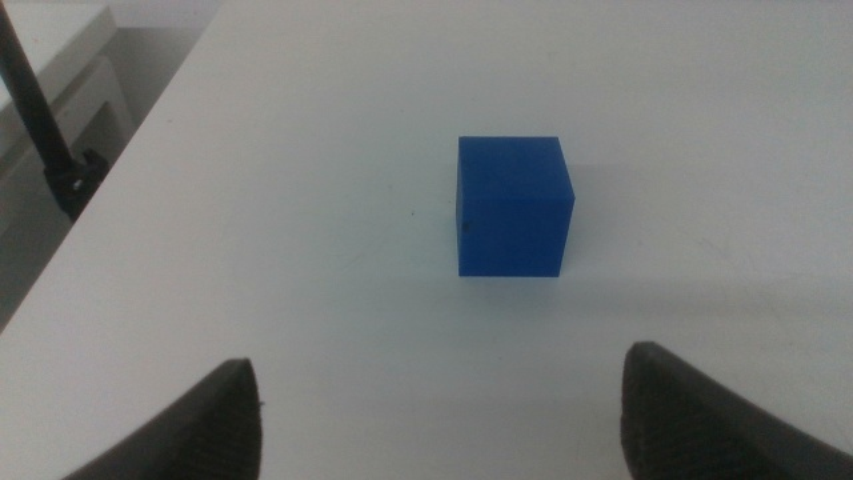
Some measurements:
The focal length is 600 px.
> What's the z-distance of the blue cube from the camera? Give it in m.
0.257 m
> Say the depth of the dark pole. Give it in m.
0.424 m
> Left or right of the gripper: the blue cube?
Right
> In which direction and by how much should the end effector translate sideways to align with the dark pole? Give it in m.
Left by 0.274 m
